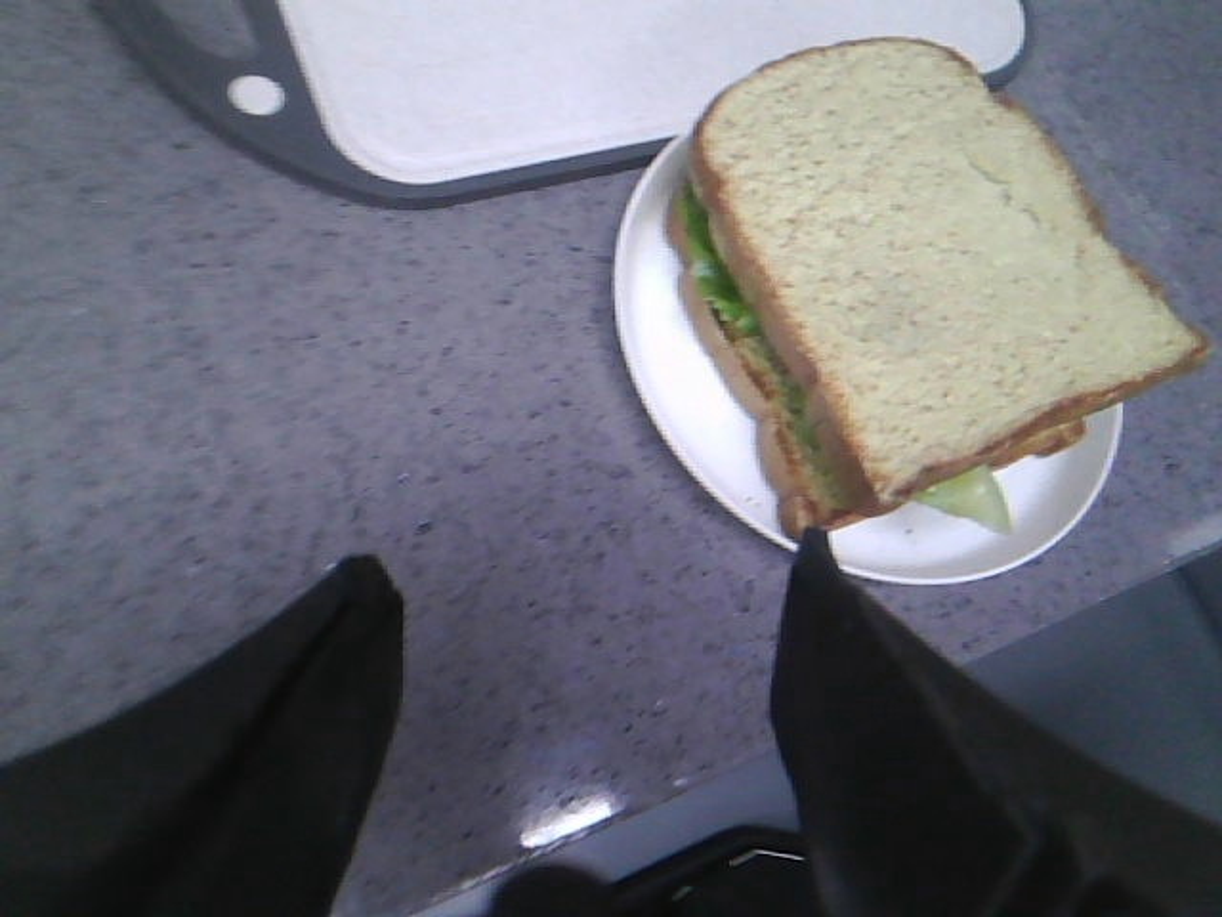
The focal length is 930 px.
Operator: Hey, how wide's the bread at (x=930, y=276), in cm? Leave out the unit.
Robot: 10.9
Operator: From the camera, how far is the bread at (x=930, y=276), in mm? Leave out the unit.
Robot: 272
